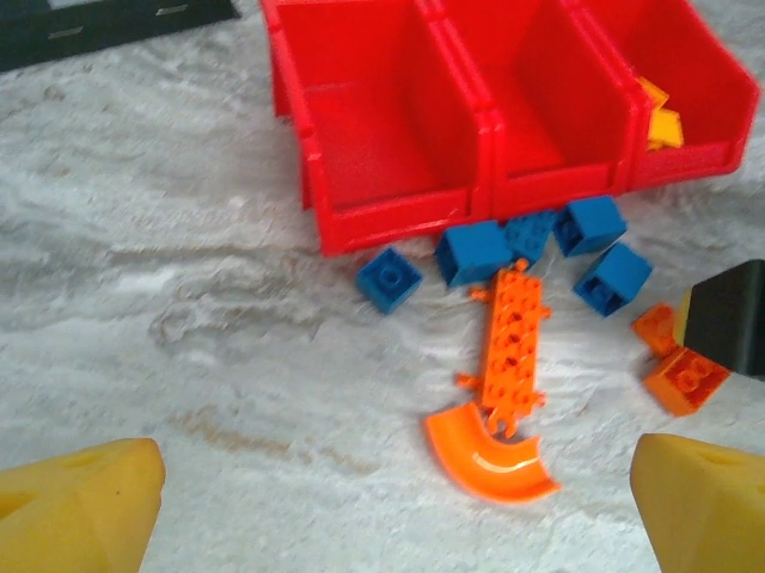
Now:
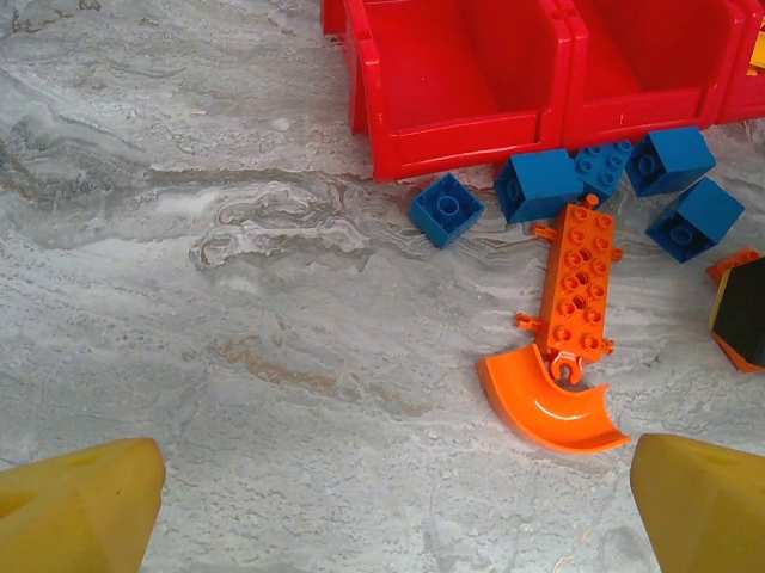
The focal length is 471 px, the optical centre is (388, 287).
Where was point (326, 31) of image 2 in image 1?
[278, 114]
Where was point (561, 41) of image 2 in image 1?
[482, 131]
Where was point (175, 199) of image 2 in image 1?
[135, 278]
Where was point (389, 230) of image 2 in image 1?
[337, 300]
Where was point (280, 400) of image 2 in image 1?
[237, 467]
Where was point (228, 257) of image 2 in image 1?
[187, 331]
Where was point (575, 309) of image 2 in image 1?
[508, 367]
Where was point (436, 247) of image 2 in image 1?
[382, 314]
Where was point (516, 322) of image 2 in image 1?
[456, 381]
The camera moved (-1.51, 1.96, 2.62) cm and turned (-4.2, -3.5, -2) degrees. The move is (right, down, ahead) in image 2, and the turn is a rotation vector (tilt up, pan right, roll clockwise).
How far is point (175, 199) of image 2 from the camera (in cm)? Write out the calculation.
Match in image 1: (135, 278)
Lens distortion: small
Without the rotation = (135, 278) rotated by (4.2, 3.5, 2) degrees = (171, 236)
Shift in y = 236 - 199 = 37 px
Pixels from centre = 236 - 287 = -51 px
Depth = (focal length × move down - pixels from centre × move ahead) / shift = (471 × 1.96 - (-51) × 2.62) / 37 = (923.16 - (-133.62)) / 37 = 1056.78 / 37 = 28.6 cm
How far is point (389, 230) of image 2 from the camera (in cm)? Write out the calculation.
Match in image 1: (337, 300)
Lens distortion: small
Without the rotation = (337, 300) rotated by (4.2, 3.5, 2) degrees = (366, 264)
Shift in y = 264 - 230 = 34 px
Pixels from centre = 264 - 287 = -23 px
Depth = (focal length × move down - pixels from centre × move ahead) / shift = (471 × 1.96 - (-23) × 2.62) / 34 = (923.16 - (-60.26)) / 34 = 983.42 / 34 = 28.9 cm
